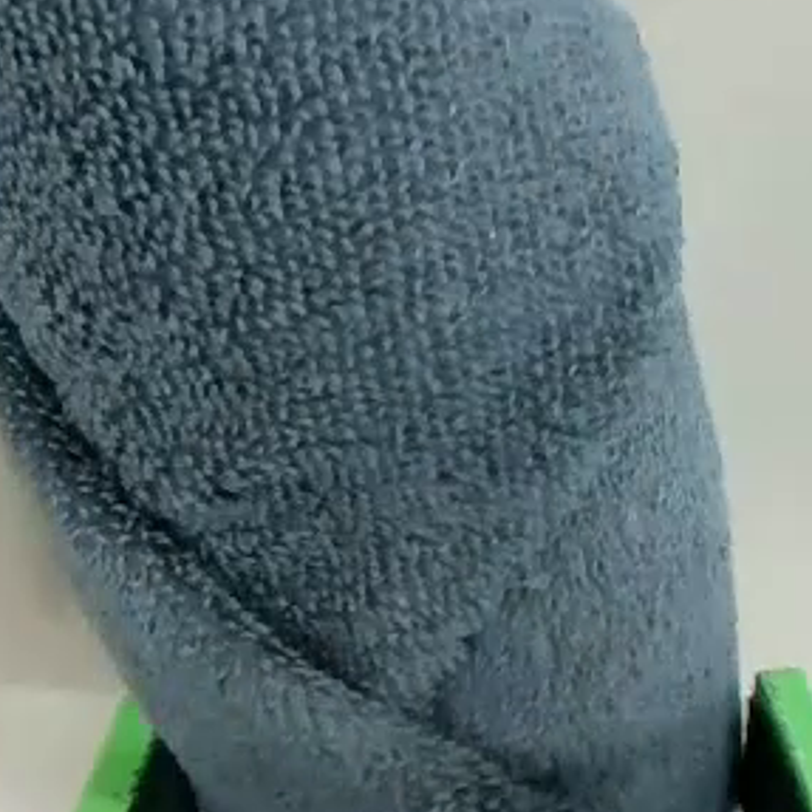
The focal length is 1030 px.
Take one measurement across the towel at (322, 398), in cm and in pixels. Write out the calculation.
Real span ≈ 7.5 cm
Edge pixels: (15, 452), (690, 334)
Span in pixels = sqrt((690 - 15)^2 + (452 - 334)^2) = 685 px
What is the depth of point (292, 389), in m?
0.095
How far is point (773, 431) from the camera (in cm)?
25.3
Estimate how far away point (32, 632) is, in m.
0.156
